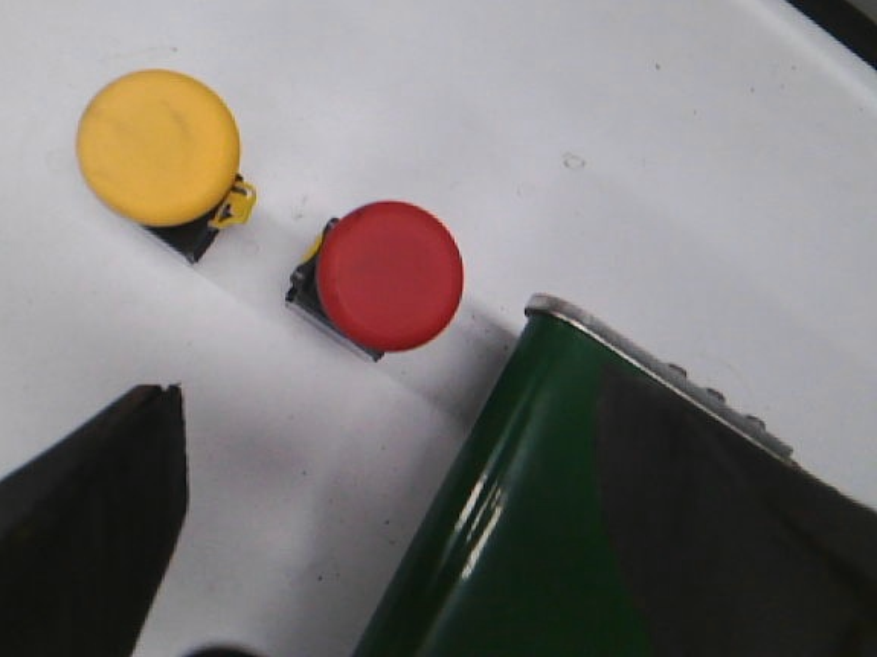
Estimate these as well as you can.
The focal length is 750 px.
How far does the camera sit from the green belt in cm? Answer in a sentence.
In camera coordinates, the green belt has a depth of 19.6 centimetres.
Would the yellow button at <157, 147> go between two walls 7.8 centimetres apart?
yes
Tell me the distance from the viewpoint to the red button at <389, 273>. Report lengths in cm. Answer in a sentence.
The red button at <389, 273> has a depth from the camera of 19.3 centimetres.
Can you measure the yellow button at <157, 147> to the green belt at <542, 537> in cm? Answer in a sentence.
The real-world distance between the yellow button at <157, 147> and the green belt is approximately 14.0 centimetres.
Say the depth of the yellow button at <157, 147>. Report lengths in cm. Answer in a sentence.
From the lens, the yellow button at <157, 147> is about 18.5 centimetres away.
